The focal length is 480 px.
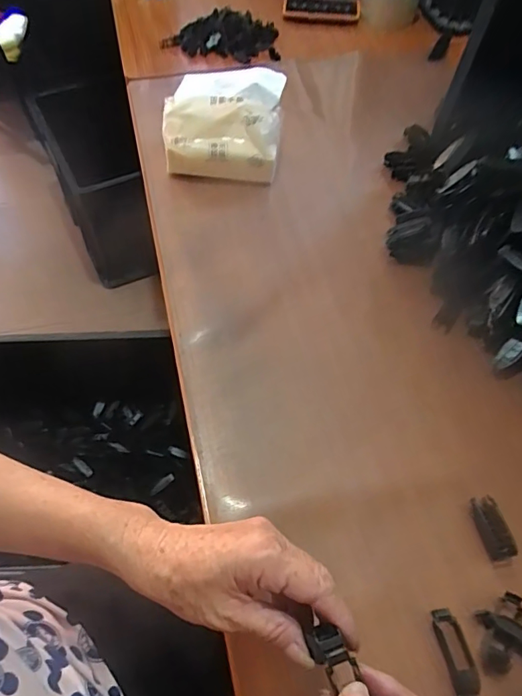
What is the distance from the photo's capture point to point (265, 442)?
43.0 centimetres

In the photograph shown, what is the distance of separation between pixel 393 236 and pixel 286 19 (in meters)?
0.572

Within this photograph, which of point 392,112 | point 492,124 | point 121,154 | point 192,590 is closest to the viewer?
point 192,590

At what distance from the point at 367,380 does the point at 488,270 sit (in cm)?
17.4

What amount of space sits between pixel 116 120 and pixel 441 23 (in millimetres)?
802

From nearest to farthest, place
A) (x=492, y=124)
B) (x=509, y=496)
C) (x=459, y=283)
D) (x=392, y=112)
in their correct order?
(x=509, y=496) → (x=459, y=283) → (x=492, y=124) → (x=392, y=112)

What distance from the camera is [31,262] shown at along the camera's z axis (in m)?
1.401

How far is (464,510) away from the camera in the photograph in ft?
1.329

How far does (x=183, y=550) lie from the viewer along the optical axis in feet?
0.877

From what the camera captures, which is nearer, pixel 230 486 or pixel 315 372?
pixel 230 486

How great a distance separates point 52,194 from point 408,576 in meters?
1.540

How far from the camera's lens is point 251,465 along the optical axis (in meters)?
0.415

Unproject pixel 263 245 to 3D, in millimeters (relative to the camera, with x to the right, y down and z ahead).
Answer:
(1, -117, 573)

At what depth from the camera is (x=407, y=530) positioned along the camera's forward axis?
38.9cm

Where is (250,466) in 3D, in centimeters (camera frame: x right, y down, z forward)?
(-1.0, 10.6, 41.4)

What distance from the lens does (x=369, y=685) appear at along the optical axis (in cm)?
23.7

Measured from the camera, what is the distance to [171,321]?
496mm

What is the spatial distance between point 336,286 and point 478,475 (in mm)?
240

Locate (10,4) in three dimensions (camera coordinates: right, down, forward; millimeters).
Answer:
(-690, -935, 1361)

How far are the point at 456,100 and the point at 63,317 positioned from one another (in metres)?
1.078

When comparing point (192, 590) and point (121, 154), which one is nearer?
point (192, 590)

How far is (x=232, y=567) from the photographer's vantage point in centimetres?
25.4

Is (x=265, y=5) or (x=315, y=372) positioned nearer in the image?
(x=315, y=372)
